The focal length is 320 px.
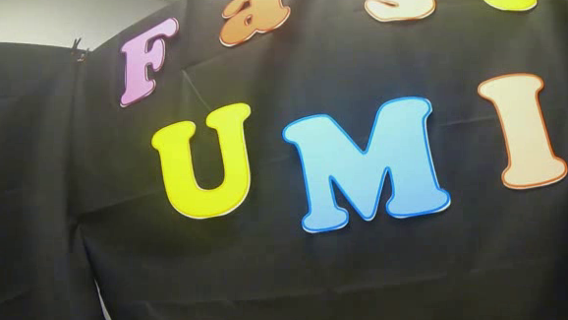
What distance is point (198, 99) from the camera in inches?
34.22

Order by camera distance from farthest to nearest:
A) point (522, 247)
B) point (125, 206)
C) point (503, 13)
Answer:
point (125, 206) > point (503, 13) > point (522, 247)

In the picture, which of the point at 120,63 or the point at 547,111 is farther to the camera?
the point at 120,63

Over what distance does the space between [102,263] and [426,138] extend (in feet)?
3.384

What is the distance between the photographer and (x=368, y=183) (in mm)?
682

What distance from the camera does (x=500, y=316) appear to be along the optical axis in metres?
0.521

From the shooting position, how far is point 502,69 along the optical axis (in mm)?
600

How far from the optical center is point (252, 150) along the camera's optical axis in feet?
2.595

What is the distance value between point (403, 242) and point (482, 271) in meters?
0.205

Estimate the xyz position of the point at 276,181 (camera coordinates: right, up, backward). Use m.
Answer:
(-0.018, -0.058, -0.759)

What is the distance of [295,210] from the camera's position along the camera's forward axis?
0.734m

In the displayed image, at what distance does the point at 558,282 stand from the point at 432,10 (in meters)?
0.848

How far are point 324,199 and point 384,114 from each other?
0.853 feet

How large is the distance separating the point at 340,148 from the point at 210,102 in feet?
1.285

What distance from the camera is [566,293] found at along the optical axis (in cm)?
46.1

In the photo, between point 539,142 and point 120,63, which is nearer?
point 539,142

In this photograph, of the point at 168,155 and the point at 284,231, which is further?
the point at 168,155

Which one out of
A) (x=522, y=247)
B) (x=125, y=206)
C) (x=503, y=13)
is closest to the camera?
(x=522, y=247)

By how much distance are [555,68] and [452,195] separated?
481mm

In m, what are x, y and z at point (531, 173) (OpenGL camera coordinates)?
(0.540, -0.008, -0.546)

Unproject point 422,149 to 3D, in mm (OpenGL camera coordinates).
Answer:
(299, 35, -649)

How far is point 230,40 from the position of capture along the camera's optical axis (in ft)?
2.837

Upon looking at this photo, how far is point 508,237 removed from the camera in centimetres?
54.7
